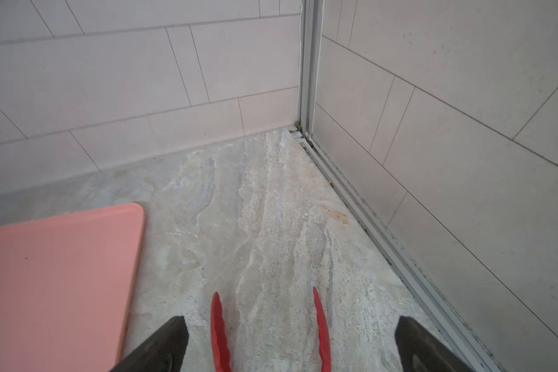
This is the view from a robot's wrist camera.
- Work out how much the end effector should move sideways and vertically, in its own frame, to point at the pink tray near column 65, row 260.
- left 316 mm and down 110 mm
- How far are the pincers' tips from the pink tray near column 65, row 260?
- 375 mm
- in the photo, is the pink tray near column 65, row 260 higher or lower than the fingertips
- higher
